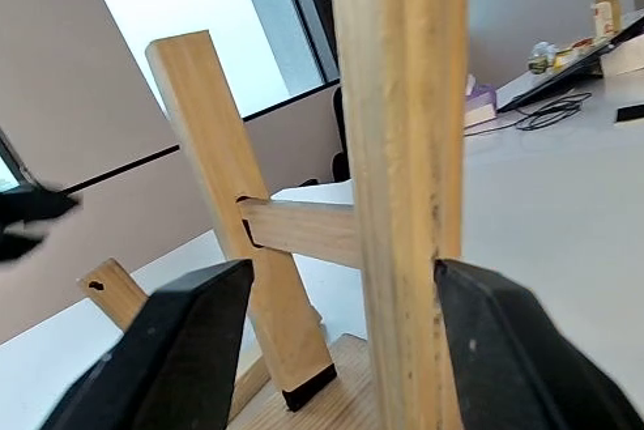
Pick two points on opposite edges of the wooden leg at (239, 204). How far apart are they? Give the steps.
Real size ≈ 21.5 cm
Edge pixels: (173, 36), (313, 393)
Apparent size = sqrt((313 - 173)^2 + (393 - 36)^2) = 383 px
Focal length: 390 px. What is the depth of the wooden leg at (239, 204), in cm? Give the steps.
Depth = focal length * real size / apparent size = 390 * 21.5 / 383 = 21.9 cm
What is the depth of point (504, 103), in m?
0.908
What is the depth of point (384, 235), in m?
0.123
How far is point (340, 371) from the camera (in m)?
0.255
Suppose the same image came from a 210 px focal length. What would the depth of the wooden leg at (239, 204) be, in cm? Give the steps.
Depth = focal length * real size / apparent size = 210 * 21.5 / 383 = 11.8 cm
